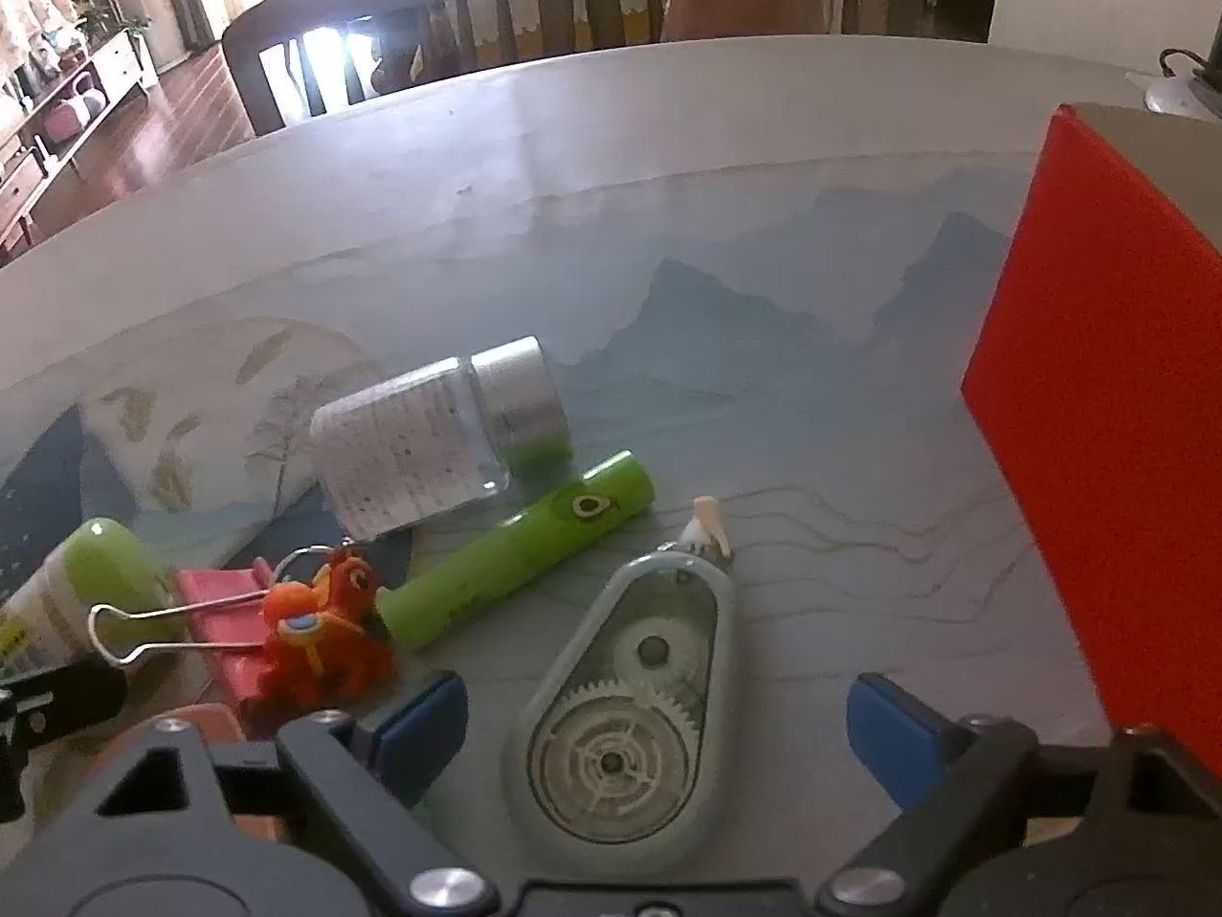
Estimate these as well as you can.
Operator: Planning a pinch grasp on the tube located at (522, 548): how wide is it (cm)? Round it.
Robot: That'd be about 2 centimeters.
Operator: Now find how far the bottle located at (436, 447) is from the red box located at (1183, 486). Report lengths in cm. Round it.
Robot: I get 18 centimeters.
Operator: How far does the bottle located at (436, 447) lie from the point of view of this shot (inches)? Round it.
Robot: It's about 7 inches away.
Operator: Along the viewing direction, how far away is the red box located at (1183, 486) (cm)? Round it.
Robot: Roughly 12 centimeters from the viewpoint.
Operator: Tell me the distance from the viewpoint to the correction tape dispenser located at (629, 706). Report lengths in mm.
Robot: The correction tape dispenser located at (629, 706) sits about 158 millimeters away.
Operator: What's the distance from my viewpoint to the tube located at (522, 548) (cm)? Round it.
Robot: 18 centimeters or so.
